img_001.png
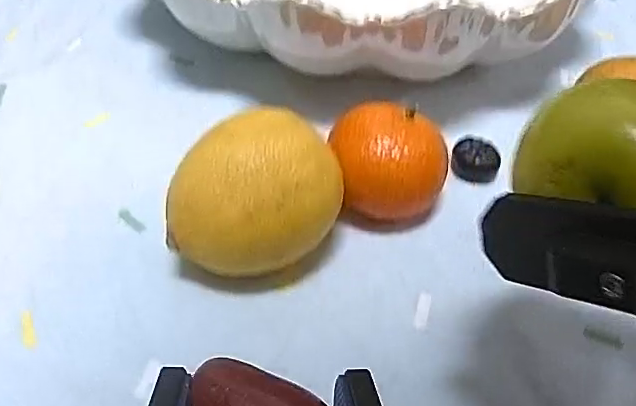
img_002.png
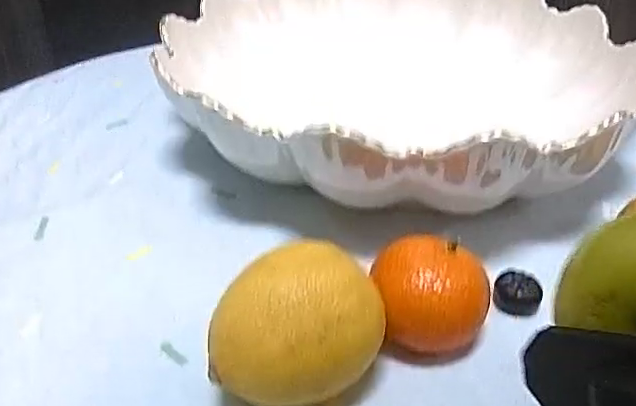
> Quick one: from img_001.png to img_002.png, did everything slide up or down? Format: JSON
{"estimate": "down"}
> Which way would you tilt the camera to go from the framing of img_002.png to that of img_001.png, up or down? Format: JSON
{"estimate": "down"}
